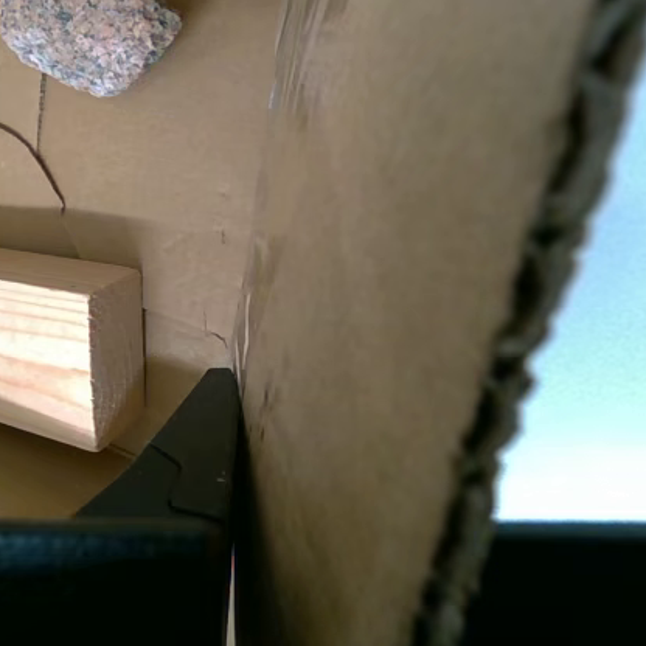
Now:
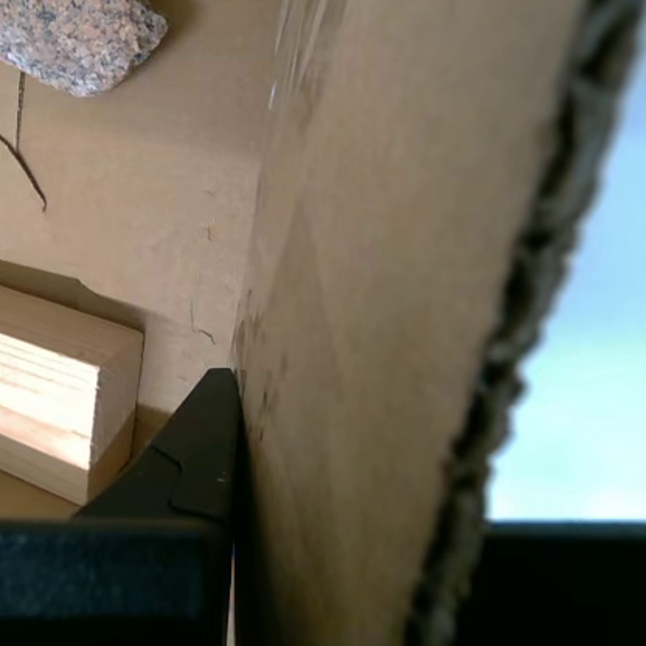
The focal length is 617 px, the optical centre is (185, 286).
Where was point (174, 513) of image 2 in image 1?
on the gripper
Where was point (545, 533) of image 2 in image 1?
on the gripper
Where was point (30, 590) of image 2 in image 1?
on the gripper
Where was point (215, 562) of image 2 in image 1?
on the gripper
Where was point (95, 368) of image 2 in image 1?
moved
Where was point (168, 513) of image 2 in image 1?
on the gripper
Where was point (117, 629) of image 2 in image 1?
on the gripper
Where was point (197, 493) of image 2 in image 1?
on the gripper
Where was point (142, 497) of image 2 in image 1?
on the gripper
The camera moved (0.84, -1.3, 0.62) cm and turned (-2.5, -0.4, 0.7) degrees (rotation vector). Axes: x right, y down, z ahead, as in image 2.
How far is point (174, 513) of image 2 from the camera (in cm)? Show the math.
In image 1: it moves with the camera, so can't triangulate
Depth by eye ≈ 5.9 cm
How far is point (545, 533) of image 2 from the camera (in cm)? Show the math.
In image 1: it moves with the camera, so can't triangulate
Depth by eye ≈ 3.6 cm
